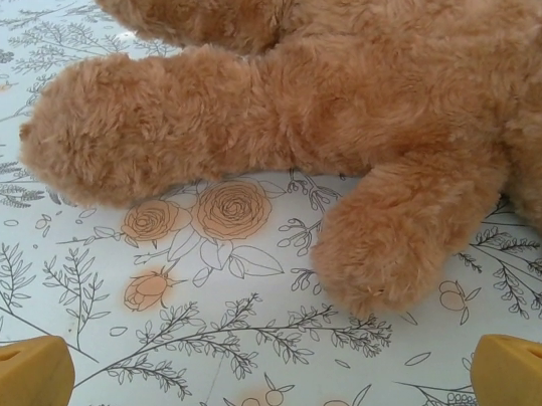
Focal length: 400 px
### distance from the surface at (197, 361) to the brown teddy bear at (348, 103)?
11.9 cm

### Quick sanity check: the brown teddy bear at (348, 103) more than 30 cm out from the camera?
no

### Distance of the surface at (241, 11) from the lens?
17.8 cm

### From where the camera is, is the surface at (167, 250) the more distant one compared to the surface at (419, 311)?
yes

